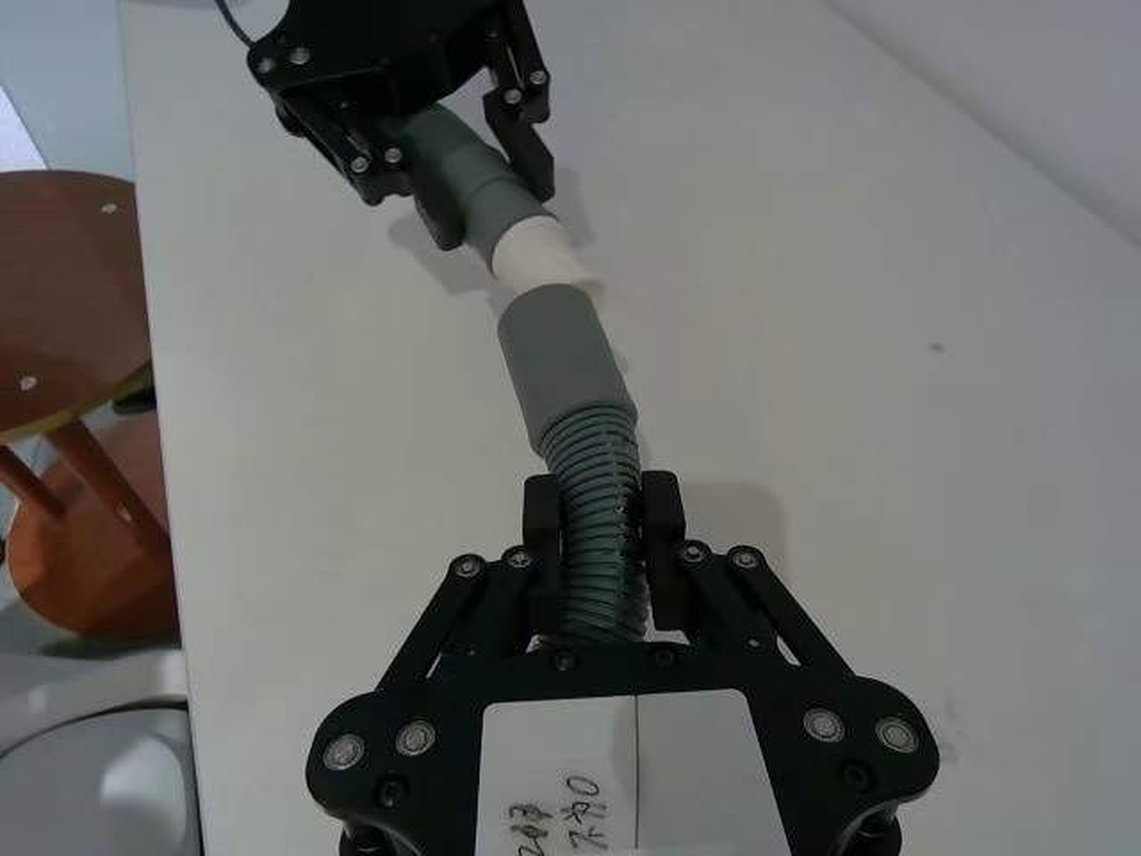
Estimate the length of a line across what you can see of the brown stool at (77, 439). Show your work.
Actual size: about 55.0 cm
Edges: (51, 172), (97, 633)
Size in pixels = sqrt((97 - 51)^2 + (633 - 172)^2) = 463 px
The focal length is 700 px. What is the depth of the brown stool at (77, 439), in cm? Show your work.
Distance = focal length * actual size / size in pixels = 700 * 55.0 / 463 = 83.2 cm
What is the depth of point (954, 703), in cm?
21.4
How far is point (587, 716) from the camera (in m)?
0.109
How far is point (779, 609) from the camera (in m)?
0.139
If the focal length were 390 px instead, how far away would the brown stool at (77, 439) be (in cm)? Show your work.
Distance = focal length * actual size / size in pixels = 390 * 55.0 / 463 = 46.3 cm
